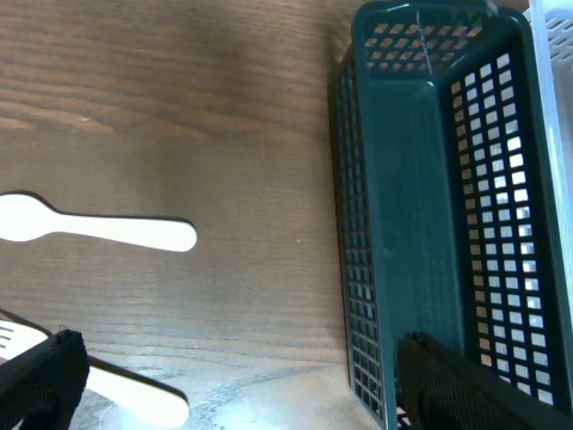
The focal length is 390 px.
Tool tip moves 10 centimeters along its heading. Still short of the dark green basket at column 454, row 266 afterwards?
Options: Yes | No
Yes
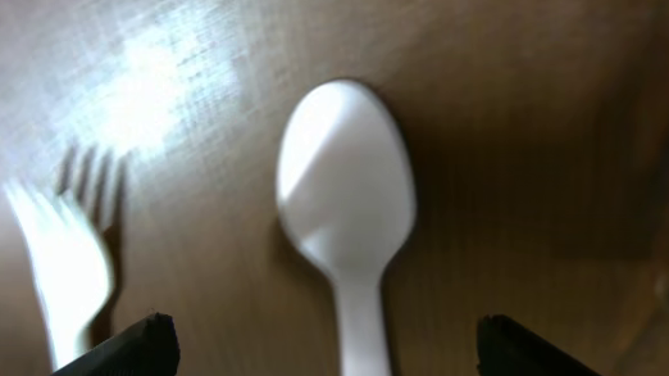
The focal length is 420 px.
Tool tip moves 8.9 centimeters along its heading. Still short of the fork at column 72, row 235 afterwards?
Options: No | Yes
No
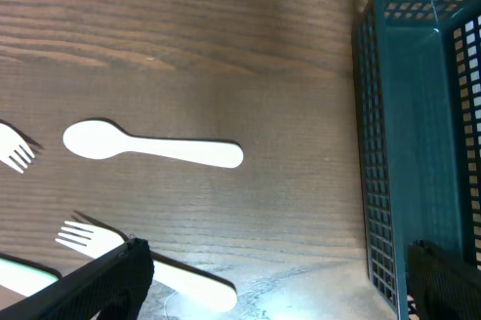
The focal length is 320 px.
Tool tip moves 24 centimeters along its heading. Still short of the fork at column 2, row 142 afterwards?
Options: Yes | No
No
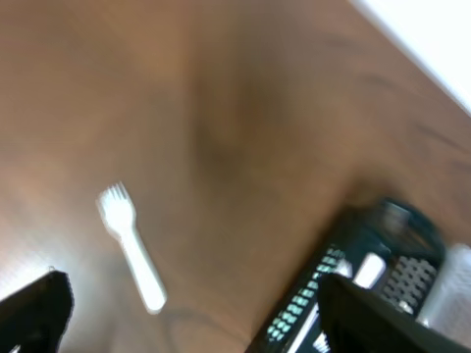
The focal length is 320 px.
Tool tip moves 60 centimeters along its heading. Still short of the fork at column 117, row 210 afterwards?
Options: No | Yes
No
